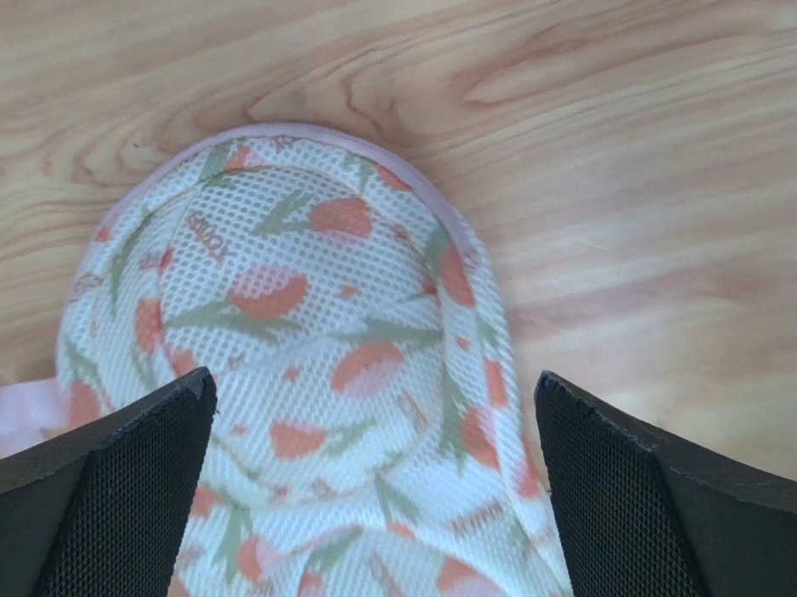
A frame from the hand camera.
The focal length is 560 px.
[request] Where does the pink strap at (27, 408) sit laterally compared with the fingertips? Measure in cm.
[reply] left: 15.8
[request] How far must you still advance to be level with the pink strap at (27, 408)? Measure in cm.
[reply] 4.5
